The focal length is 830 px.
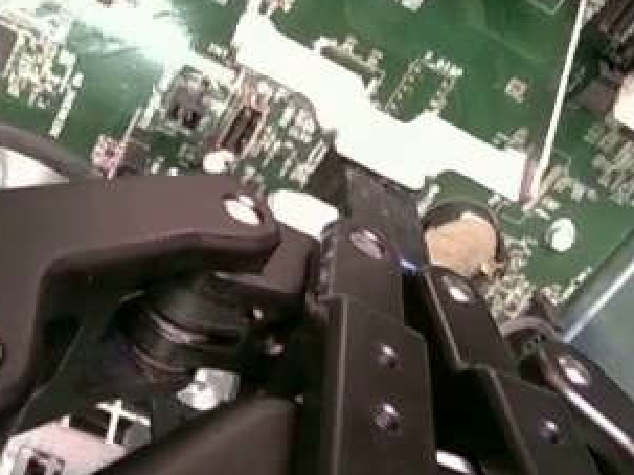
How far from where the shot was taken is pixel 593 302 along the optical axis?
0.223 meters

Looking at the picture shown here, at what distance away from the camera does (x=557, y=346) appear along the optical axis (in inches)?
5.09

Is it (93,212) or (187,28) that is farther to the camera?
(187,28)

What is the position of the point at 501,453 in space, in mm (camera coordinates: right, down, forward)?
(21, 24, 93)

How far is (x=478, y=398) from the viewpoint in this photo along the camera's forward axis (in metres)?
0.102

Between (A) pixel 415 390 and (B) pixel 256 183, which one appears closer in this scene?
(A) pixel 415 390

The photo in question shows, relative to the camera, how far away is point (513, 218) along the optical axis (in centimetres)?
21.5

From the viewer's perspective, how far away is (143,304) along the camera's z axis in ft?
0.355

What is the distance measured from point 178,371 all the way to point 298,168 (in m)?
0.103

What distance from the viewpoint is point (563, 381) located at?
117 millimetres

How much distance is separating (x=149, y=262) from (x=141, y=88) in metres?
0.104

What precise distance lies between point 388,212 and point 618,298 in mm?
98

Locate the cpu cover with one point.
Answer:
(356,86)

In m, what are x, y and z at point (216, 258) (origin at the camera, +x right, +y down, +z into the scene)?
(-0.013, 0.003, 0.108)

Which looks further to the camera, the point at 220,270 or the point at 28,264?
the point at 220,270

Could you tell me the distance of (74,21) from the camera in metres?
0.184

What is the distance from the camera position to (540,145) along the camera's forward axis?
0.203 m

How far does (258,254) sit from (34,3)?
0.339 ft
